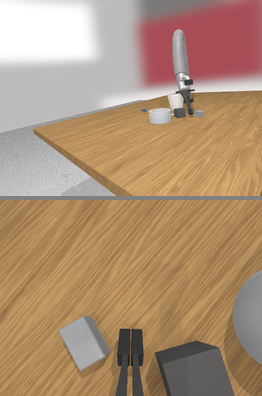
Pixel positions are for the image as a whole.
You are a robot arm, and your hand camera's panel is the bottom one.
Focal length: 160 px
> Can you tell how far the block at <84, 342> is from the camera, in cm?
~11.4 cm
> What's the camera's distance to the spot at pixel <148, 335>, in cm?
~13.9 cm
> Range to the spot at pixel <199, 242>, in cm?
~15.0 cm
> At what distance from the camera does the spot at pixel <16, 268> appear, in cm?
~15.0 cm
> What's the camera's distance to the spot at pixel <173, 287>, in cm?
~14.5 cm
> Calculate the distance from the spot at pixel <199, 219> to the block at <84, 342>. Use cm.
~14.8 cm
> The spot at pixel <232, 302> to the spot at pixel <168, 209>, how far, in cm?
~10.3 cm
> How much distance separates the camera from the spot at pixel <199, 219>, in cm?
~15.4 cm
